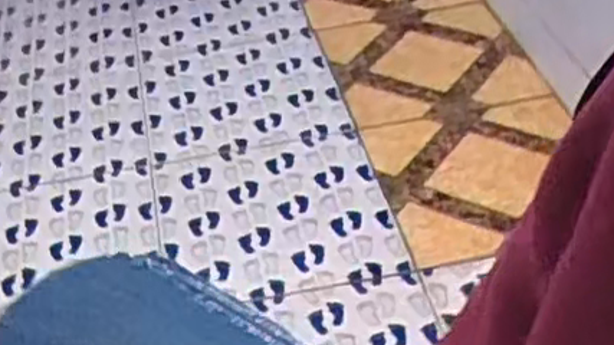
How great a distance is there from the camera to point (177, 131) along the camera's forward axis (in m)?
1.355

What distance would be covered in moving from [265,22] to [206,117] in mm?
309

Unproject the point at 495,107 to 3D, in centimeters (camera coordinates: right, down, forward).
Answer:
(27.2, -9.4, 135.0)

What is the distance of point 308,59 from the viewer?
147.8 centimetres

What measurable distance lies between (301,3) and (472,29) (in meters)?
0.300

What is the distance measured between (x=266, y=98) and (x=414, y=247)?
0.395m

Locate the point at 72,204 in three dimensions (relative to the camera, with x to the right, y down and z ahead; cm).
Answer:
(-31.8, 4.4, 123.8)

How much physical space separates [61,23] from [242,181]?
0.577m

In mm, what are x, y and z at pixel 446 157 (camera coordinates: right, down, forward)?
(189, -20, 1266)

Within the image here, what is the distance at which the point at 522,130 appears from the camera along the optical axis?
1.311 metres

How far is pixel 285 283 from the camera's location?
3.594ft

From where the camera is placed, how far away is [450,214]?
45.69 inches

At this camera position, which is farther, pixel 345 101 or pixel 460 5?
pixel 460 5

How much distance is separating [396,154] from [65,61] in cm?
59.6

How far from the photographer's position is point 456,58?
145.4cm

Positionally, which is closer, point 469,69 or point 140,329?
point 140,329

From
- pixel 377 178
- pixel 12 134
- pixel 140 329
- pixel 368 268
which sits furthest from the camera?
pixel 12 134

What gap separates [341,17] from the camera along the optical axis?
5.216 ft

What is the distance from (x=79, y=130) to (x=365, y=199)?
0.464 m

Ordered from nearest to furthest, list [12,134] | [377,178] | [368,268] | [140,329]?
[140,329] → [368,268] → [377,178] → [12,134]

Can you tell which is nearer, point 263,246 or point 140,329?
point 140,329

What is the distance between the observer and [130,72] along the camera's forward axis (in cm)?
150.1

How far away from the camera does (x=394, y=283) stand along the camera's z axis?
1.089 m
